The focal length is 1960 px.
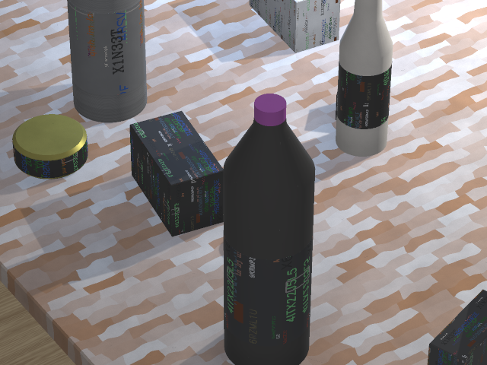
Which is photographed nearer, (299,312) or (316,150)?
(299,312)

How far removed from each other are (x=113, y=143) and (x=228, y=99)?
158mm

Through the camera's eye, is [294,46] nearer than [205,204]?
No

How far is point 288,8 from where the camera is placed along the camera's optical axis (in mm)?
2405

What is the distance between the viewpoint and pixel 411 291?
6.849 feet

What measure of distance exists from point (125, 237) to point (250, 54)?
37.6 cm

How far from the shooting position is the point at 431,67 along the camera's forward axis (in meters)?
2.406

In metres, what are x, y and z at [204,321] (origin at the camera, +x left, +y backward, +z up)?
(0.041, -2.050, -0.145)

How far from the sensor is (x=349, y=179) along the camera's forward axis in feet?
7.335

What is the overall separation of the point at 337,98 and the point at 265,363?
0.399m

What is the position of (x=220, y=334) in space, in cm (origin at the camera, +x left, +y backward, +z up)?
(2.4, -203.4, -15.8)

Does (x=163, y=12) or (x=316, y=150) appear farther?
(x=163, y=12)

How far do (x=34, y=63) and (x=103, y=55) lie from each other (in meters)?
0.181

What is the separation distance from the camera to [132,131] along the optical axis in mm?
2192

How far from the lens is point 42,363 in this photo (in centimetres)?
329.1

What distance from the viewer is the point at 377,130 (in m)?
2.249

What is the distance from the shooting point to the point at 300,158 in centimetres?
185.3
